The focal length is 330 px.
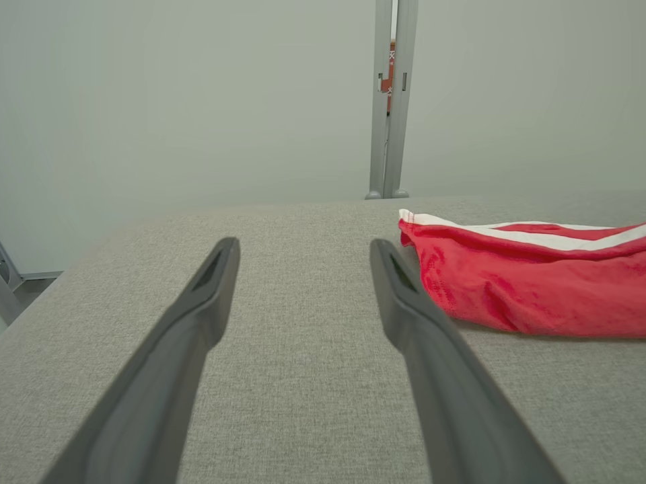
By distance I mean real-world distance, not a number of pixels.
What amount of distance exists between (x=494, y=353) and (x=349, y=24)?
0.625 m

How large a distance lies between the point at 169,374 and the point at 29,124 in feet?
2.899

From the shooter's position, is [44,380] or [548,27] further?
[548,27]

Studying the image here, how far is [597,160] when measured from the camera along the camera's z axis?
80.4cm

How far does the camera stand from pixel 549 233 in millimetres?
329

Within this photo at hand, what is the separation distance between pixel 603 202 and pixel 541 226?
18.5 centimetres

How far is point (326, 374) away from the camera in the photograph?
229mm

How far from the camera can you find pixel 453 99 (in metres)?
0.704

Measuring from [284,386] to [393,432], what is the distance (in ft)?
0.240

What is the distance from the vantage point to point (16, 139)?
650 mm

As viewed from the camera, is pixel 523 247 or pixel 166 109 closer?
pixel 523 247

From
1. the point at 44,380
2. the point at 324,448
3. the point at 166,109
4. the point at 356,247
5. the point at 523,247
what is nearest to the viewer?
the point at 324,448

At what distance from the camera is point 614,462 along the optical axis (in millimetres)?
184

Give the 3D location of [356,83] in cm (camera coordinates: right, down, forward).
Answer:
(6.9, -32.9, 67.3)

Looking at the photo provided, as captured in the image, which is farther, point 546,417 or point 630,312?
point 630,312

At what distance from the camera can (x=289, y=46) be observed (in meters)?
0.626

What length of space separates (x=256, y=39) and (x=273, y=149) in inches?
8.59

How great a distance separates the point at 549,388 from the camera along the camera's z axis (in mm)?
219

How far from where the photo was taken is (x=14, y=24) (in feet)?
1.779

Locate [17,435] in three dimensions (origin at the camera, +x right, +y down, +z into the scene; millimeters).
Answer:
(-199, 127, 193)

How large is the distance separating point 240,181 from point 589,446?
0.714 meters

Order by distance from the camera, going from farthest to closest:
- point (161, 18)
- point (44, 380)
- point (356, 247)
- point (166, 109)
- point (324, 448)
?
point (166, 109) → point (161, 18) → point (356, 247) → point (44, 380) → point (324, 448)

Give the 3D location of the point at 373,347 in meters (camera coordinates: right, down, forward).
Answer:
(0.037, 0.077, 0.247)
